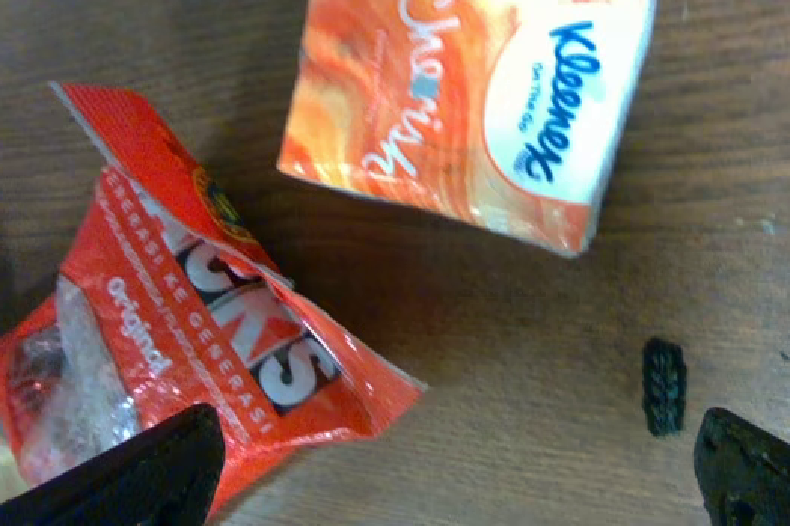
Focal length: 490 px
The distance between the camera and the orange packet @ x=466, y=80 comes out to 10.0 cm.
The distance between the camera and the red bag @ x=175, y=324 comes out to 12.7 cm.
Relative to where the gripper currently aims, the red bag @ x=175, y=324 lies 7.3 cm to the left and 0.1 cm up.
